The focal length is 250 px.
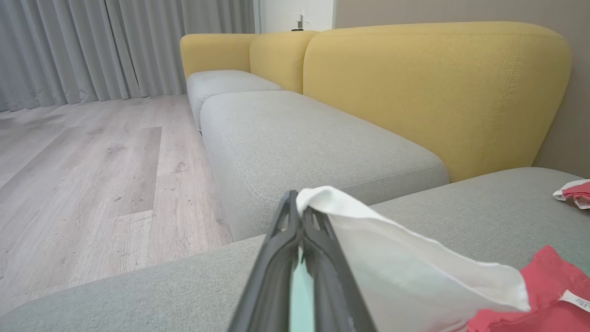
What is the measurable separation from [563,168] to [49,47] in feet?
13.18

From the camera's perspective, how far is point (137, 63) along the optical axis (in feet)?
9.59

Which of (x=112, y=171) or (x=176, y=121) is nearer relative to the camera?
(x=112, y=171)

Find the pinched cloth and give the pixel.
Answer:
[372, 231]

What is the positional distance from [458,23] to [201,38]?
225.2 cm

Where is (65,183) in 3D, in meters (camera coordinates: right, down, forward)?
(-1.119, 0.086, 1.204)

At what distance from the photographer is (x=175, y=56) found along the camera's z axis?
304.8 cm

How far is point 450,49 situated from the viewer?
68.4 cm

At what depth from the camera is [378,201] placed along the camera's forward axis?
0.56 meters

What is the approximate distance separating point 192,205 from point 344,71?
0.88m

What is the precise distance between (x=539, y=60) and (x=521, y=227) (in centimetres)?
48.2

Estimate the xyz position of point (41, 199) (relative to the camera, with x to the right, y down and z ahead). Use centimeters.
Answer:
(-112.2, 14.5, 107.5)

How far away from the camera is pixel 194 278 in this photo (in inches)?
11.08

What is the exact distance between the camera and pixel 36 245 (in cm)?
82.3

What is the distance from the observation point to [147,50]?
2.92 meters

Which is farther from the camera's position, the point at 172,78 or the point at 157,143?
the point at 172,78

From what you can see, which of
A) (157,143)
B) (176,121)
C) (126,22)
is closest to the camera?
(157,143)

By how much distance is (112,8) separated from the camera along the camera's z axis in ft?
8.69
